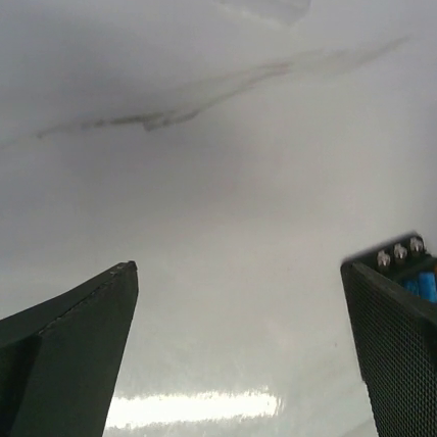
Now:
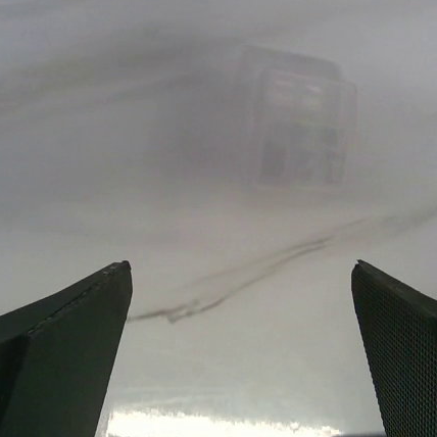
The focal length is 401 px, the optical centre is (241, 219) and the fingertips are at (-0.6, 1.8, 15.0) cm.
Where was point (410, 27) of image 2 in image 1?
out of view
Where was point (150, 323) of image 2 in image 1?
[126, 131]
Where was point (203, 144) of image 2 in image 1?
out of view
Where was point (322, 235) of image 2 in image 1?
[286, 59]
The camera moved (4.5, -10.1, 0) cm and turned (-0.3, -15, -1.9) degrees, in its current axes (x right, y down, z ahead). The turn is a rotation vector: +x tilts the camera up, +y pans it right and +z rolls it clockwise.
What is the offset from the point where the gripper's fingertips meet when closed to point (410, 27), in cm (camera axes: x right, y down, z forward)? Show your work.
In image 1: out of view, so can't triangulate
Depth: about 21.9 cm
Right of the camera: about 9.4 cm
Down from the camera: about -10.6 cm
Offset = (right, down, depth) - fingertips = (9.4, -10.6, 21.9) - (-0.6, 1.8, 15.0) = (10.0, -12.4, 6.9) cm
Would the fingertips close on that exact spot? no
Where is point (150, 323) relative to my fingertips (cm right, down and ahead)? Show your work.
In image 1: (126, 131)
Lens distortion: small
Without the rotation = (126, 131) rotated by (0.3, 15, 1.9) degrees = (237, 130)
Shift in y = 130 - 323 = -193 px
Pixels from centre = 130 - 219 = -89 px
Depth = (focal length * move down - pixels from centre * move ahead) / shift = (401 * (-10.1) - (-89) * 0) / (-193) = (-4050.1 - 0) / (-193) = -4050.1 / (-193) = 21.0 cm
Right of the camera = (x - centre x) * depth / focal length = (150 - 241) * 21.0 / 401 = -4.8 cm
Down from the camera = (y - centre y) * depth / focal length = (323 - 219) * 21.0 / 401 = 5.4 cm
Offset = (right, down, depth) - fingertips = (-4.8, 5.4, 21.0) - (-0.6, 1.8, 15.0) = (-4.2, 3.6, 6.0) cm
Would the fingertips close on that exact spot? no
